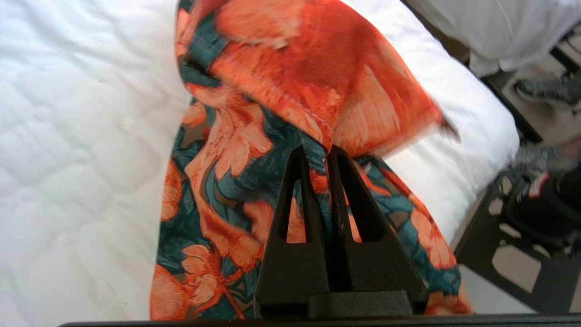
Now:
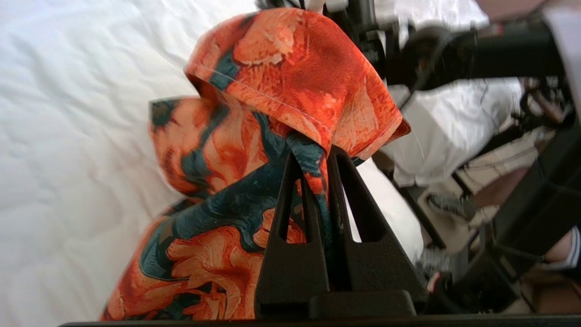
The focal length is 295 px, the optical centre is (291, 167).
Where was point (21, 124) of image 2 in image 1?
[36, 85]
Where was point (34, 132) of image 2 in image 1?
[50, 91]
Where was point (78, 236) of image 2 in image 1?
[122, 190]
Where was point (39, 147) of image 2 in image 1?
[60, 106]
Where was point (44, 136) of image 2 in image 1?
[61, 93]
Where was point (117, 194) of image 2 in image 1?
[149, 141]
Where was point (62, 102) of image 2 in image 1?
[68, 52]
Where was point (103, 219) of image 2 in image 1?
[142, 169]
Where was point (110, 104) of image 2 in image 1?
[117, 42]
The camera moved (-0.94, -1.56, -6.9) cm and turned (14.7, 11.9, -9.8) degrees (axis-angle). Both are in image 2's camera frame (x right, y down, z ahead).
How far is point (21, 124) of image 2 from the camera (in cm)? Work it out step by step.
Match in image 1: (36, 85)
Lens distortion: small
Without the rotation = (36, 85) rotated by (-14.7, -11.9, 9.8) degrees = (-57, 99)
Disparity in x = -57 - 21 = -78 px
Pixels from centre = -57 - 291 = -348 px
Depth = (focal length · move right - pixels from centre · move ahead) / disparity = (295 · (-0.94) - (-348) · (-6.9)) / (-78) = (-277.3 - 2401.2) / (-78) = -2678.5 / (-78) = 34.3 cm
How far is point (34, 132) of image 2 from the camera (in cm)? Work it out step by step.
Match in image 1: (50, 91)
Lens distortion: small
Without the rotation = (50, 91) rotated by (-14.7, -11.9, 9.8) degrees = (-41, 109)
Disparity in x = -41 - 34 = -75 px
Pixels from centre = -41 - 291 = -332 px
Depth = (focal length · move right - pixels from centre · move ahead) / disparity = (295 · (-0.94) - (-332) · (-6.9)) / (-75) = (-277.3 - 2290.8) / (-75) = -2568.1 / (-75) = 34.2 cm
